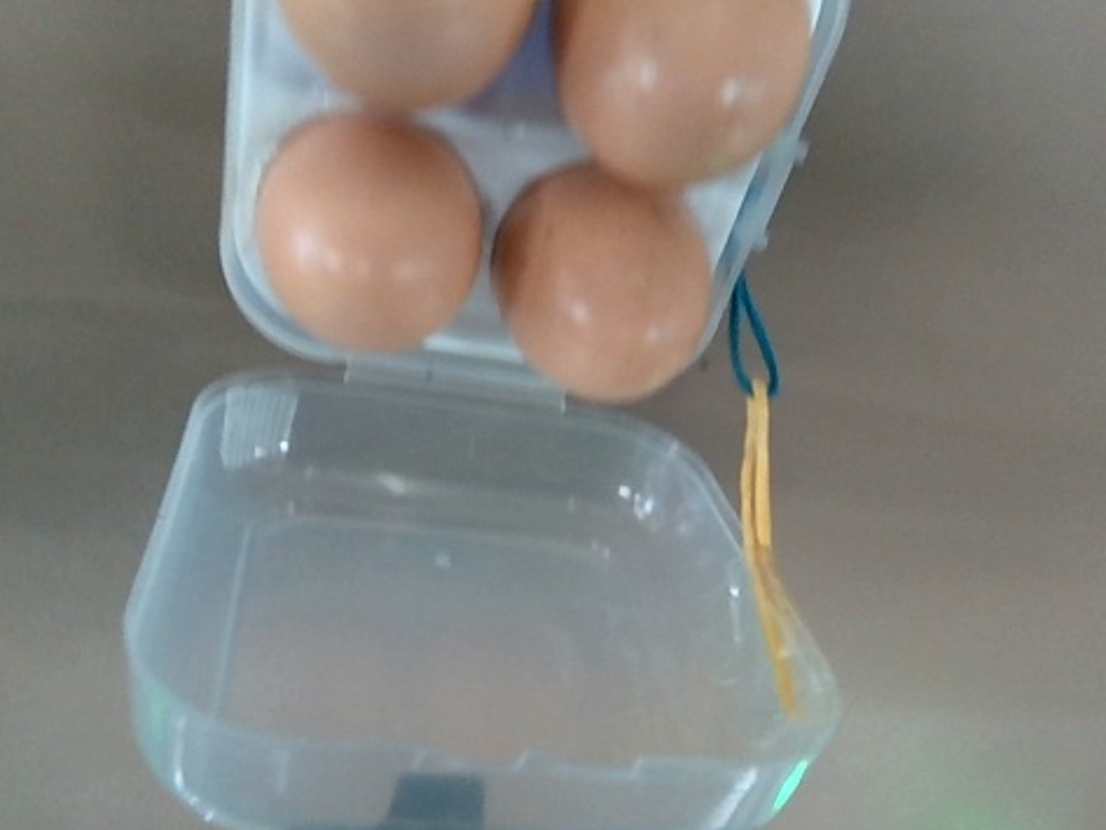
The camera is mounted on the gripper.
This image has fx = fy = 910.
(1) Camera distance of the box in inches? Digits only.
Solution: 6.5
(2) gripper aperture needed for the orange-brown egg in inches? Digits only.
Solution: 1.6
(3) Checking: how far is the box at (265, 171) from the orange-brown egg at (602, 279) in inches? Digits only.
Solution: 2.6
